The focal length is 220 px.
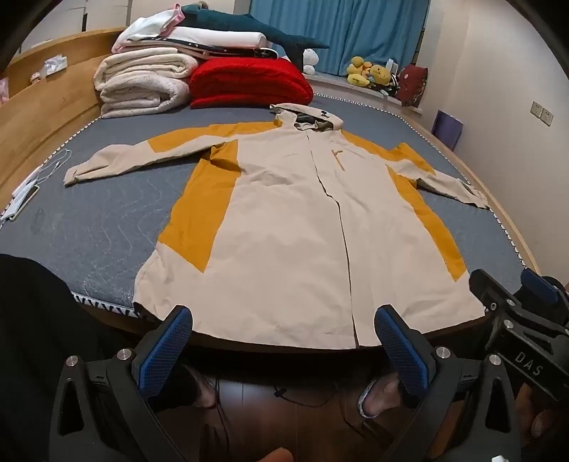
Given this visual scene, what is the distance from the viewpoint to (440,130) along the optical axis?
1106 millimetres

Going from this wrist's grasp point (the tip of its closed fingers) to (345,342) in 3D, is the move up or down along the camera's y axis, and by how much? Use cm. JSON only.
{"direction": "down", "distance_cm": 9.5}

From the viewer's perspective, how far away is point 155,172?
1.513 feet

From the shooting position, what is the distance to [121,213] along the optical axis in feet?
1.18

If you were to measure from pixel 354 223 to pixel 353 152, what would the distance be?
14.73 inches

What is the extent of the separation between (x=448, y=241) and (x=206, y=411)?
2.395ft

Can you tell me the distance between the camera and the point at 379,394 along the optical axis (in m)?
0.43

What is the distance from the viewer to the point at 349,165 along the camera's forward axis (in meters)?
0.57

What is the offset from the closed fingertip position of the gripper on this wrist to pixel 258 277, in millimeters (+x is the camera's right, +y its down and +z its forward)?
(-34, 14, 172)

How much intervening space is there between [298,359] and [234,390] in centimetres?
19.8

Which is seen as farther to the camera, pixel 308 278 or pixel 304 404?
pixel 304 404

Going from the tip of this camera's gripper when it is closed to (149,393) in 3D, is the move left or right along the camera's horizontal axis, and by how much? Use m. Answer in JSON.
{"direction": "left", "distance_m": 0.050}

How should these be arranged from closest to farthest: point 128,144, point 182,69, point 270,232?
point 270,232 → point 128,144 → point 182,69

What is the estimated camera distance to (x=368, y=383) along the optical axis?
0.52 meters

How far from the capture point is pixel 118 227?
338mm

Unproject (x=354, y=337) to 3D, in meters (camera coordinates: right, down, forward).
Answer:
(0.092, 0.125, 0.258)

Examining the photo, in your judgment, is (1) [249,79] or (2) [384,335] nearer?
(2) [384,335]

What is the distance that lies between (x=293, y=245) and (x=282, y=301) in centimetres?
9.6

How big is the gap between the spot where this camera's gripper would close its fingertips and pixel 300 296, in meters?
0.17

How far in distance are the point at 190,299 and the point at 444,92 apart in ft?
6.53

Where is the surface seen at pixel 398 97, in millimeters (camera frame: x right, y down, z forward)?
(874, -1092, 1230)

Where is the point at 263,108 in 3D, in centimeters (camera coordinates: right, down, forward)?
(-9.3, -62.9, 89.7)

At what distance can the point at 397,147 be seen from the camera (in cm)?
68.3

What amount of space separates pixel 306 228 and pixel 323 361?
417mm

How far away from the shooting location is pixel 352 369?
548 mm

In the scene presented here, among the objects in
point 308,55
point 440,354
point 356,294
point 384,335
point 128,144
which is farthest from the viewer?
point 308,55

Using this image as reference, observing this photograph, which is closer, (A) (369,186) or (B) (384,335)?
(B) (384,335)
